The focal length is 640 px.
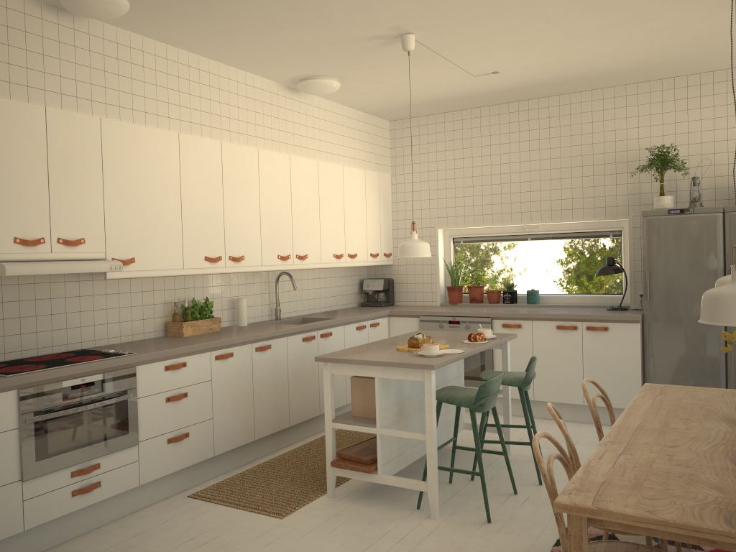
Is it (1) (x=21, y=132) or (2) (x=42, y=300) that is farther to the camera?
(2) (x=42, y=300)

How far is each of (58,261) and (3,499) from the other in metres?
1.19

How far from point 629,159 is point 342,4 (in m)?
3.17

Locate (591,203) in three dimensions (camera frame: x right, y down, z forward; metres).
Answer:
(2.02, -0.61, 5.77)

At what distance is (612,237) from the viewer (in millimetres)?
5851

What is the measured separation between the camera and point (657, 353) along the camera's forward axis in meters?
5.05

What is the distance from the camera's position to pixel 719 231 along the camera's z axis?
480 cm

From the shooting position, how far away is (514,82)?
17.7 ft

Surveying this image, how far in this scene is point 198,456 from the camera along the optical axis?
4089 mm

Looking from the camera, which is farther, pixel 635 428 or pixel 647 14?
pixel 647 14

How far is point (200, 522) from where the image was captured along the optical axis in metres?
3.57

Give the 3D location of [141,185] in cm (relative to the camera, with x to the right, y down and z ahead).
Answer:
(-142, -54, 401)

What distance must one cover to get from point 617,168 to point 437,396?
10.3 ft

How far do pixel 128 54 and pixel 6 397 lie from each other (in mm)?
2158

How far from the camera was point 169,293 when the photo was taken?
4.62 metres

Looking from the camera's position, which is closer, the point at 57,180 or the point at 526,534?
the point at 526,534

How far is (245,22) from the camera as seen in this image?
387 centimetres

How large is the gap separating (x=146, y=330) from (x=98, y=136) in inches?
54.4

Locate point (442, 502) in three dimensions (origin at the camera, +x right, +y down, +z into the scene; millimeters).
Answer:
(437, 1360, 3745)

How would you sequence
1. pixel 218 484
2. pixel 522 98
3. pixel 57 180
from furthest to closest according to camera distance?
1. pixel 522 98
2. pixel 218 484
3. pixel 57 180

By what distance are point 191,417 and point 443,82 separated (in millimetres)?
3320

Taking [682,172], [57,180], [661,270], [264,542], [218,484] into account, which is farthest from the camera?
[682,172]

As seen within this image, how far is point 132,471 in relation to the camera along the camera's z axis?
3653 millimetres
